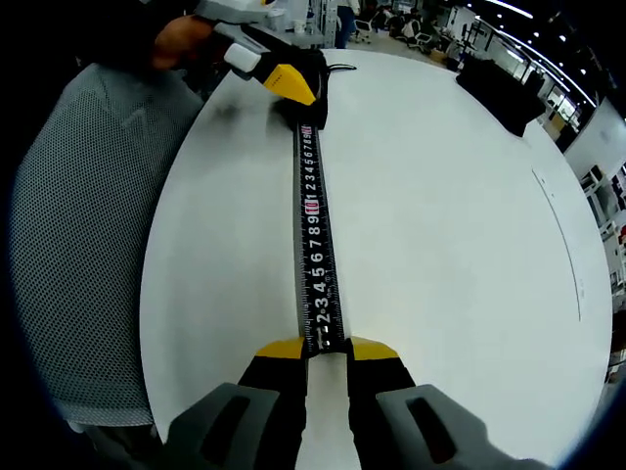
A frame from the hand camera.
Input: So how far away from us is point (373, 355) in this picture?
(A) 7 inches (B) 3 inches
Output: (B)
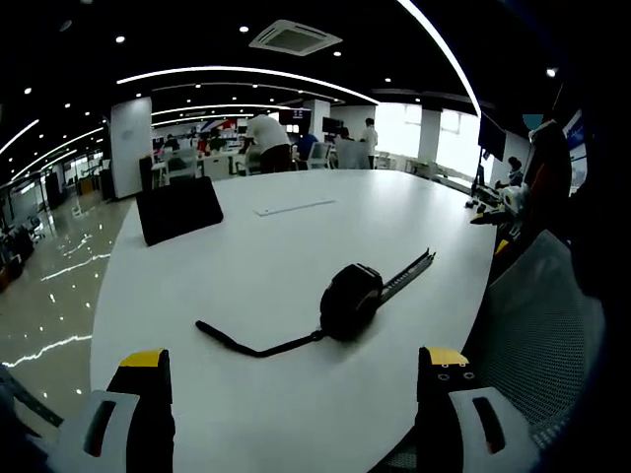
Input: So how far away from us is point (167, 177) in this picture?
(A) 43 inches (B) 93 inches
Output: (B)
